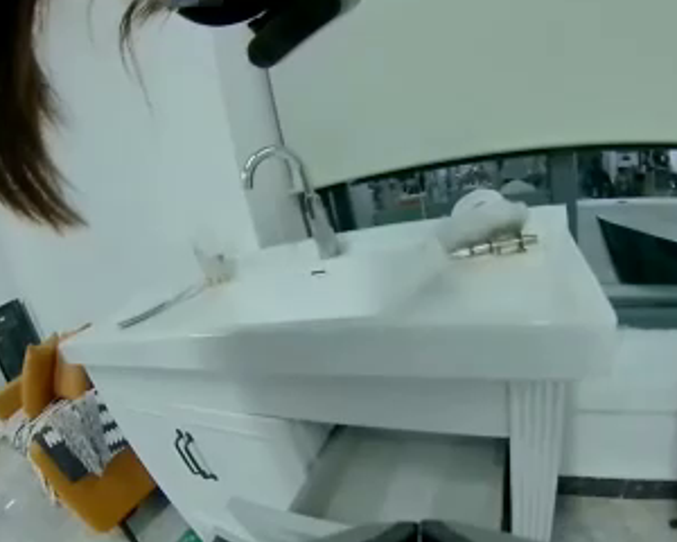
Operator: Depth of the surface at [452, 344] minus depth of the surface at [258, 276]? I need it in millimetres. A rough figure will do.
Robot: -649 mm
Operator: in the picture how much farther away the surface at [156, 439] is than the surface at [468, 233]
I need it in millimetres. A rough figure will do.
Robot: 131 mm
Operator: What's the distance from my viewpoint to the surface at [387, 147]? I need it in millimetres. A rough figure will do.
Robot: 910 mm
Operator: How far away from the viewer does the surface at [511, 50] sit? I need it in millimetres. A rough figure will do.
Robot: 687 mm
